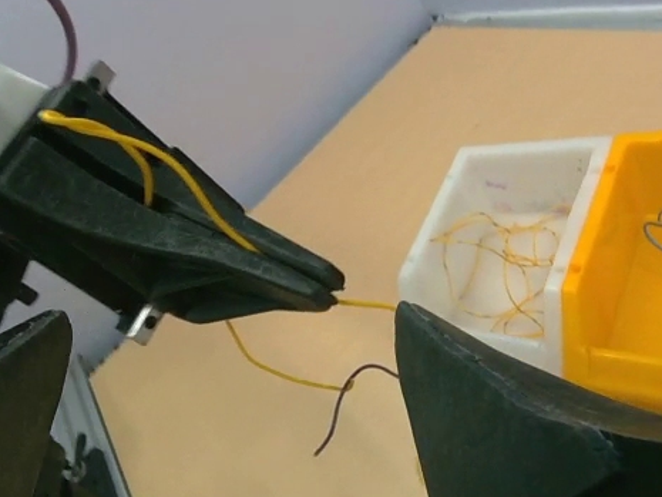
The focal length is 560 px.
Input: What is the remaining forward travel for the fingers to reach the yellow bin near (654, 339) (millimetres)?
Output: About 108 millimetres
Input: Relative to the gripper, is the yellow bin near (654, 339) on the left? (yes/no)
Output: No
